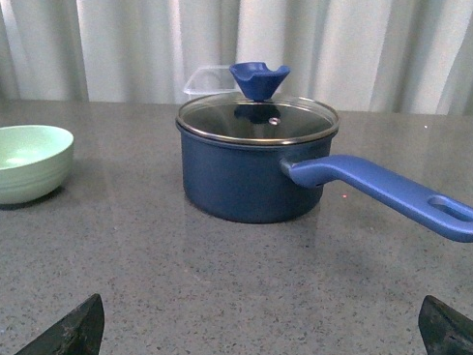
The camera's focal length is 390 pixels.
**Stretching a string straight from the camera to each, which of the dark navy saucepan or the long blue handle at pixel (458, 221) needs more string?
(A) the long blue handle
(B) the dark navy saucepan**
B

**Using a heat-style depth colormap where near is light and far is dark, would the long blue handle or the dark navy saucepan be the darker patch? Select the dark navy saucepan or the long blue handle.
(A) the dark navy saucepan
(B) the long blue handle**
A

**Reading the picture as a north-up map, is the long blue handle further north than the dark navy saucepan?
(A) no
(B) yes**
A

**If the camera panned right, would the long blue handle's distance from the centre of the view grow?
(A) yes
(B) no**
B

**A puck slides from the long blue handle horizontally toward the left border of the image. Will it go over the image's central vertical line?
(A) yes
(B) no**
A

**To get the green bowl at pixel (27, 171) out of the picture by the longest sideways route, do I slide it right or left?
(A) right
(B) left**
A

